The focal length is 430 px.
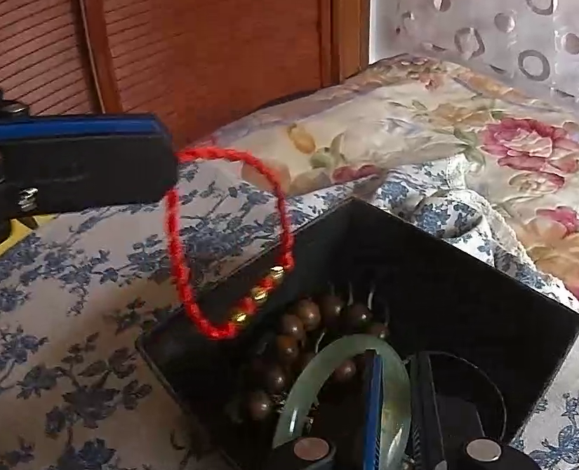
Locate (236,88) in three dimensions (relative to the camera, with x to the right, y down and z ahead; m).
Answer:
(-0.153, -0.385, 1.106)

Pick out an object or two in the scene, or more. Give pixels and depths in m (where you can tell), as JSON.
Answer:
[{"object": "black open box", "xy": [468, 304], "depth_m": 0.177}, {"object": "blue-flowered cloth", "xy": [12, 382]}, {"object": "floral quilt", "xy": [538, 177], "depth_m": 0.803}, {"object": "pale green jade bangle", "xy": [327, 367]}]

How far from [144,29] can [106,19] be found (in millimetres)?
101

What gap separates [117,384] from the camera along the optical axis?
0.712ft

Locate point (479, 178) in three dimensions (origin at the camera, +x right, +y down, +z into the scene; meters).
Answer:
(0.383, -0.120, 0.818)

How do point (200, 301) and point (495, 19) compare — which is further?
point (495, 19)

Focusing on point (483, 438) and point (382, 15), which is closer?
point (483, 438)

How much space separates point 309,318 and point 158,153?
0.125 meters

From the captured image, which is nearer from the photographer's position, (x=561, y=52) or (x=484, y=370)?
(x=484, y=370)

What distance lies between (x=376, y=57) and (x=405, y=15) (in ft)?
1.025

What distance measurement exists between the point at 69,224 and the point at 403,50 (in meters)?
2.128

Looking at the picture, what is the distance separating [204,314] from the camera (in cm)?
18.1

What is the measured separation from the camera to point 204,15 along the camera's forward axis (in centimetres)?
93.7

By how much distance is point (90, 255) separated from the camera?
31.0 cm

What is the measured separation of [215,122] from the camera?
1.101 meters

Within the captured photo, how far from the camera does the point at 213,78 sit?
103.6cm

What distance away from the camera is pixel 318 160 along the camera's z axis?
882 millimetres

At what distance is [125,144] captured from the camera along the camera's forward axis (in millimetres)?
96
